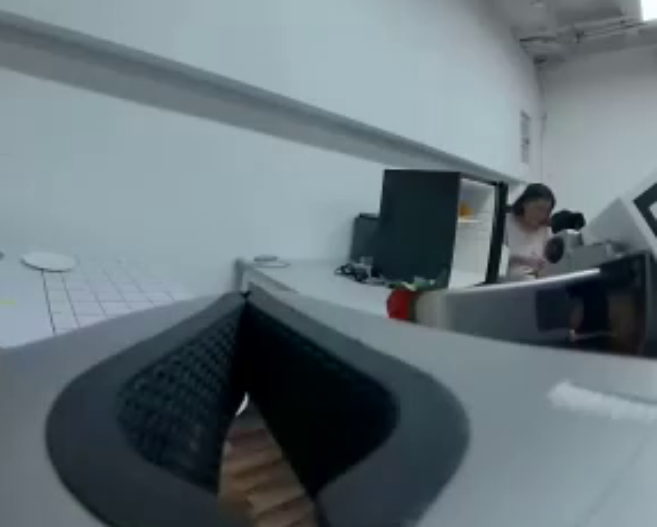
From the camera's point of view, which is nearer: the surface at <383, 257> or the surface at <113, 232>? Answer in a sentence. That would be the surface at <113, 232>.
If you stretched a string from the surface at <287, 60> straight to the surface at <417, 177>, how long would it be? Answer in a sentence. I'd say 0.7 meters.
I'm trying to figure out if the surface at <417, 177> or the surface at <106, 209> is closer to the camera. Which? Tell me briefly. The surface at <106, 209>, it seems.
